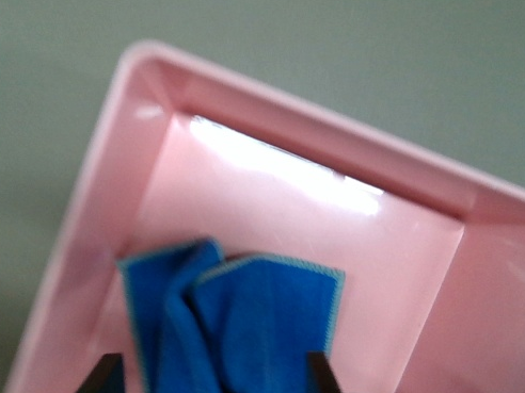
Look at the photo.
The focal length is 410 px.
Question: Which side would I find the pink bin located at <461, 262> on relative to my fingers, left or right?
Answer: right

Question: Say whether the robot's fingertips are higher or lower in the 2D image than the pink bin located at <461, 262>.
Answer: lower

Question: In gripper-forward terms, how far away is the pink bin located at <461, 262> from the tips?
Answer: 12.1 cm

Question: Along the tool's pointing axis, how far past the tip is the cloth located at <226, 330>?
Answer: 8.6 cm

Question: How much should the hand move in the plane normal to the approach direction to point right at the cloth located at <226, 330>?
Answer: right by 0.2 cm and down by 2.0 cm

